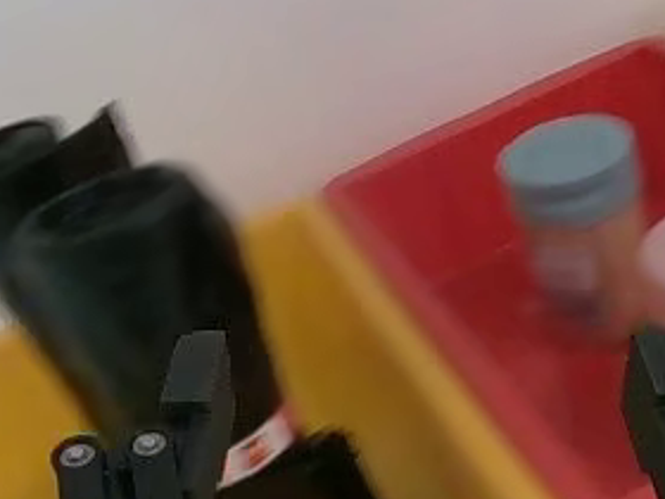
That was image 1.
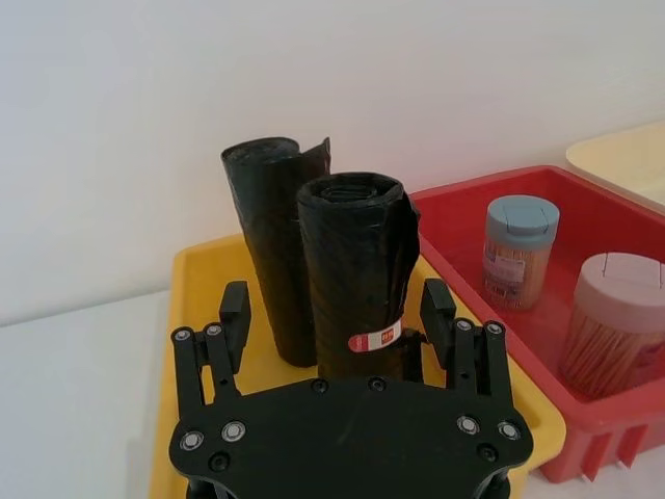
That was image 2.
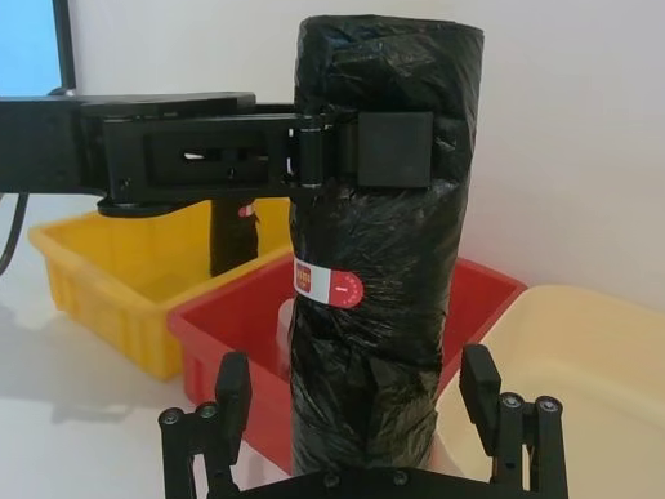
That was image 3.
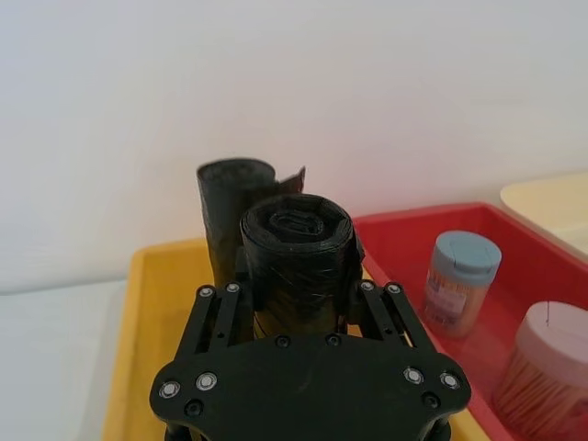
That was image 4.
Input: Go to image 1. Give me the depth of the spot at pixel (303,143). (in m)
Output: 0.472 metres
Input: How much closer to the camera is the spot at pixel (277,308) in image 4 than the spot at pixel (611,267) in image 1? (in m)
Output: 0.214 metres
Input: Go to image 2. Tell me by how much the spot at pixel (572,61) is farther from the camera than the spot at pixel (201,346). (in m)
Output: 0.292 metres
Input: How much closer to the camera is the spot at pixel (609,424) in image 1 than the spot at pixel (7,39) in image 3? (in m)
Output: 0.474 metres
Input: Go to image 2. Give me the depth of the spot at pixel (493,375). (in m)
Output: 0.140 metres
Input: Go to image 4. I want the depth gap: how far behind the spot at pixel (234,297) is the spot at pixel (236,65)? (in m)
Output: 0.178 metres
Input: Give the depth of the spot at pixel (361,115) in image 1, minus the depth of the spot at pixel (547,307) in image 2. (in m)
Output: 0.105 metres
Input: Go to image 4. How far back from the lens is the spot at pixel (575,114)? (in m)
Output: 0.453 metres
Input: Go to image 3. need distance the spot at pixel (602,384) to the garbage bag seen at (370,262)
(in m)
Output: 0.365 metres
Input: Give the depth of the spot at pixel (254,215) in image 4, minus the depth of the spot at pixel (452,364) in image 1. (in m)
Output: -0.141 metres
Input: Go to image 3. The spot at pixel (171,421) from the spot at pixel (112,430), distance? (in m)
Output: 0.241 metres
